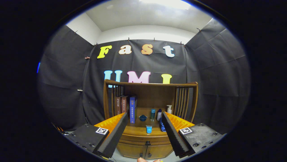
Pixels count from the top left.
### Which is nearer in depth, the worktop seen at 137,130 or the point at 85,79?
The worktop seen at 137,130

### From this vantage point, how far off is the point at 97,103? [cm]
Roughly 102.3 cm

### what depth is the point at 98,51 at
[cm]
Roughly 116.0 cm

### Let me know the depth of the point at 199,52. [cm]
Roughly 83.1 cm

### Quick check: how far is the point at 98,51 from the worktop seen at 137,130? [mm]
Roughly 1669 mm

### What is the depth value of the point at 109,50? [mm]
Roughly 1182 mm

